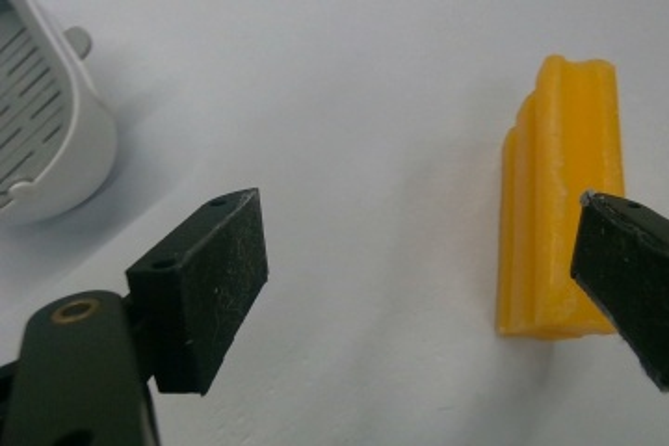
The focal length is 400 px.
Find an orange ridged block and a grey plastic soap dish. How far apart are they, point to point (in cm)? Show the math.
Orange ridged block: pixel (562, 145), depth ≈ 15.3 cm
Grey plastic soap dish: pixel (58, 140), depth ≈ 17.1 cm
Offset in the image plane ≈ 20.7 cm
Depth offset = 17.1 - 15.3 = 1.8 cm
Total distance = √(offset in the image plane² + depth offset²) = √(20.7² + 1.8²) = 20.8 cm
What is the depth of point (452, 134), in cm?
23.0
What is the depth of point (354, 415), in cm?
18.2
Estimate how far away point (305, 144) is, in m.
0.23
